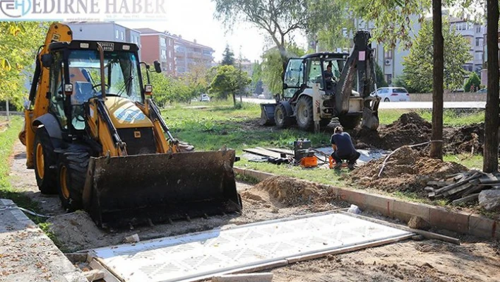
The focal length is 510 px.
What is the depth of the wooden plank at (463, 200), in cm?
715.6
